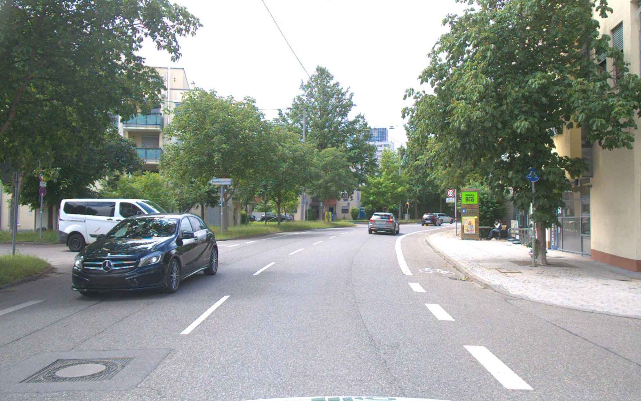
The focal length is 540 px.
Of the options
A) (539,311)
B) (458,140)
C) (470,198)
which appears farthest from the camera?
(470,198)

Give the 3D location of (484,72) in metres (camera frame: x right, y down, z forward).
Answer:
(4.69, -3.52, 15.95)

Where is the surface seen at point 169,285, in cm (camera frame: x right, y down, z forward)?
(-282, 151, 971)

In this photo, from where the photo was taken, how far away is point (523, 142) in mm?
17444

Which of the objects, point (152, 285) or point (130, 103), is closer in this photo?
point (152, 285)

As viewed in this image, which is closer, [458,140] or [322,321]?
[322,321]

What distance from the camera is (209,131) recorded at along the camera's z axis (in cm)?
3026

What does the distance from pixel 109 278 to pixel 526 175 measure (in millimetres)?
12257

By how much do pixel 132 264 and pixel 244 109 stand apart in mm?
27262

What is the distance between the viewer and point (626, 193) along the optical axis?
649 inches

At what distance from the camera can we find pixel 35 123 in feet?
41.8

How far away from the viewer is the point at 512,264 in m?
17.4

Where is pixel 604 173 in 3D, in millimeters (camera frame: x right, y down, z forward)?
(9316, -754, 18003)

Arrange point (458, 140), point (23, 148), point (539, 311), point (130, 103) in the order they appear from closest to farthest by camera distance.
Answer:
point (539, 311)
point (23, 148)
point (130, 103)
point (458, 140)

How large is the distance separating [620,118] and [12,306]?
14.4 metres

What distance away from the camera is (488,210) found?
35.0m

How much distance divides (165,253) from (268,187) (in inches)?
1267

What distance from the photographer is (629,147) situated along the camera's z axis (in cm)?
1409

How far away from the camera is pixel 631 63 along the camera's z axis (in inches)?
633

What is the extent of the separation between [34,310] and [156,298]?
193 centimetres

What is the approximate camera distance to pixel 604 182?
18.0 meters

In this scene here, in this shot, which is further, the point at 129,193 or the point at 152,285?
the point at 129,193

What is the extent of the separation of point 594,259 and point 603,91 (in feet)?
20.7
